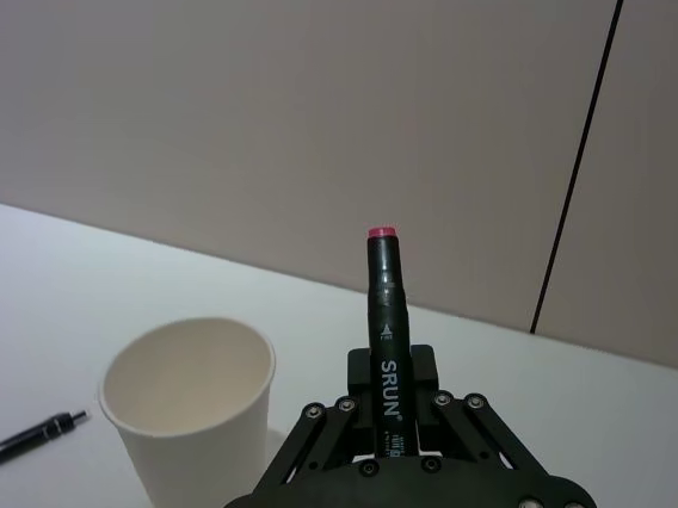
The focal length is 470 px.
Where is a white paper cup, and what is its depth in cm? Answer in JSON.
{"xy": [184, 391], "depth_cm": 28.6}
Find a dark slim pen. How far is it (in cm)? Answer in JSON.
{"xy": [394, 395], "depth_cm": 15.4}
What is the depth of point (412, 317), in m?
0.480
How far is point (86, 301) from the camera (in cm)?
47.4
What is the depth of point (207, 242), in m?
0.556
